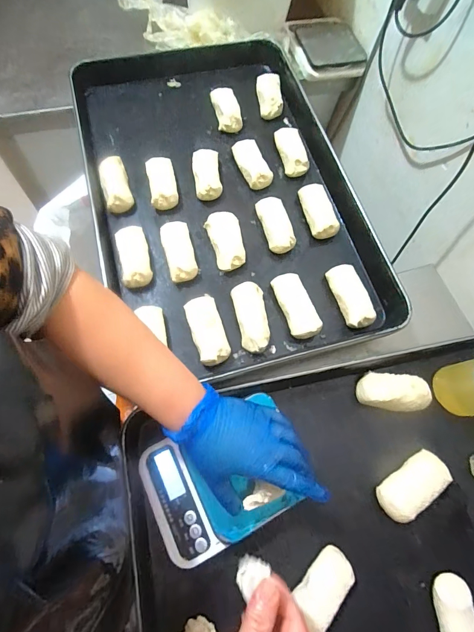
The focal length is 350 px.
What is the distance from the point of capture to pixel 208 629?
39.9 cm

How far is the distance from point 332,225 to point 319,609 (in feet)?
1.56

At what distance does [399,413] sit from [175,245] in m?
0.40

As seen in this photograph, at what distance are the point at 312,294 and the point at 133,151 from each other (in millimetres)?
393

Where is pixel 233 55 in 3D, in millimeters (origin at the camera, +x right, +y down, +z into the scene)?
(-9, -515, 643)

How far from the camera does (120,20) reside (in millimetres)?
729

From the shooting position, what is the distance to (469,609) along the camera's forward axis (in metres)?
0.42

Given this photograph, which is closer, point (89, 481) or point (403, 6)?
point (89, 481)

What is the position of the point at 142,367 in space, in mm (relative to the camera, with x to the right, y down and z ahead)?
(-94, 48, 340)

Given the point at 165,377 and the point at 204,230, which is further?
the point at 204,230

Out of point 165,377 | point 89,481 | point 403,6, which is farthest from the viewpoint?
point 403,6

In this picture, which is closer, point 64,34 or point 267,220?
point 267,220

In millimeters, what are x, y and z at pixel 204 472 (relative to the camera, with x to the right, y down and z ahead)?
(-35, 156, 367)

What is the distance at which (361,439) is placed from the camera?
1.641ft

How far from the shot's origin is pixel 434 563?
0.46 meters

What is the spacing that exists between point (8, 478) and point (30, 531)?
0.105 ft

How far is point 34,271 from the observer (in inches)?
10.55

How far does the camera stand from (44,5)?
0.77 meters

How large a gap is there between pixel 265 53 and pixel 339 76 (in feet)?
0.59

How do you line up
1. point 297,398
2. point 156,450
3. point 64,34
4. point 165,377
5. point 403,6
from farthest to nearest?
point 64,34 → point 403,6 → point 297,398 → point 156,450 → point 165,377

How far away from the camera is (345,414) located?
509 millimetres

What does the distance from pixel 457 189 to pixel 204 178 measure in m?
0.42

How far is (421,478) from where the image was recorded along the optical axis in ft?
1.51
